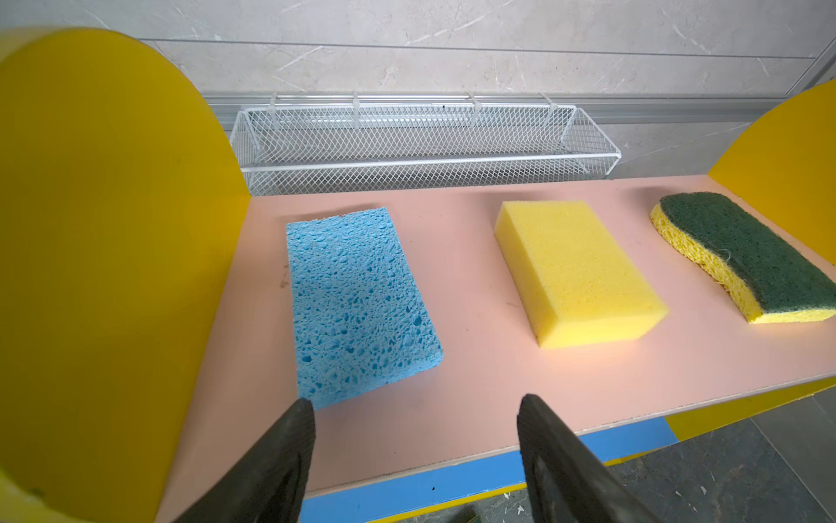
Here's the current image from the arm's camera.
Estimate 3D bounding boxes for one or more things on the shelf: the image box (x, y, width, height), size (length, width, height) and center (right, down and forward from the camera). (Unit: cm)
1. yellow sponge: [495, 201, 173, 147]; [9.2, 7.0, 3.0]; [9.8, 0.5, 19.9] cm

